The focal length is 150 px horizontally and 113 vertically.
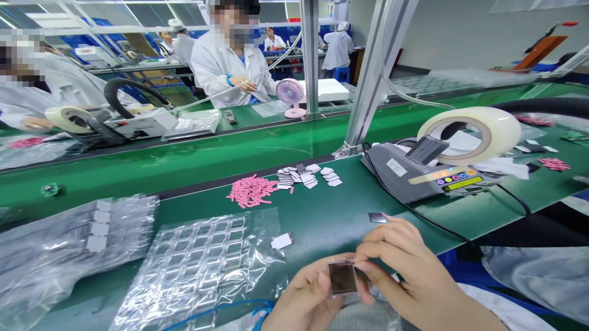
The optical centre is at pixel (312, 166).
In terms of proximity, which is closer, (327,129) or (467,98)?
(327,129)

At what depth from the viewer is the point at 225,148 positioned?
860mm

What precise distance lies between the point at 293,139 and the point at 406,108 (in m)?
0.714

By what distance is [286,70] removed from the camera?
4.307 m

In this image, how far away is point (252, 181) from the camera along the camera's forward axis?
40.6 centimetres

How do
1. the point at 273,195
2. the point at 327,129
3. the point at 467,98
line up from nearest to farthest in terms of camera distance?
1. the point at 273,195
2. the point at 327,129
3. the point at 467,98

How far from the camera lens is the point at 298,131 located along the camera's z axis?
2.735 ft

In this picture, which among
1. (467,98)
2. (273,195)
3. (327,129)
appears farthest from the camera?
(467,98)

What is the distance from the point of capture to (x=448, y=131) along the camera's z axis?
36.2cm

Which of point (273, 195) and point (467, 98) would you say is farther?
point (467, 98)

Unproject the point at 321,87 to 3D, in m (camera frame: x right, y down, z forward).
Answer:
(0.052, -0.581, 0.812)

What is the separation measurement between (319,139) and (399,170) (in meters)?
0.531

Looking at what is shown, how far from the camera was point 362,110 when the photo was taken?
1.074ft

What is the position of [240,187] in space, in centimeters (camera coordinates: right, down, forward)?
(-19.2, 7.8, 39.1)

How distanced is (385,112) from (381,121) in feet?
0.214

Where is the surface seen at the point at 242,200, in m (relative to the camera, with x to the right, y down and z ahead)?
(-0.177, 0.118, 0.367)

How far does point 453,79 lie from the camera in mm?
988

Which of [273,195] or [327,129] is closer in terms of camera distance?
[273,195]

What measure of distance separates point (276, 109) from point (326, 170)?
0.608m

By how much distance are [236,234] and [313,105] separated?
655 mm

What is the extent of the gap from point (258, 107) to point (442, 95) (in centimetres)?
110.6

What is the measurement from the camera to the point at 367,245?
5.63 inches

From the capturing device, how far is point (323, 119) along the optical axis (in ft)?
2.291
